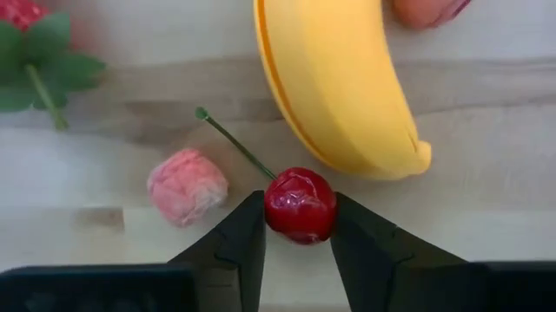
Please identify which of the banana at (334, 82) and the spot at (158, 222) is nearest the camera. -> the banana at (334, 82)
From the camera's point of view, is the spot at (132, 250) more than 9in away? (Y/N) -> N
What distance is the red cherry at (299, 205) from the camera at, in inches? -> about 3.5in
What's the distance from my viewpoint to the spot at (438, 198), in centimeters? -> about 11.0cm
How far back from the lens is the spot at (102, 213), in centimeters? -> about 12.3cm
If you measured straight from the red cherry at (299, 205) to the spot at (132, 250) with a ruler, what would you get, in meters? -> about 0.084m
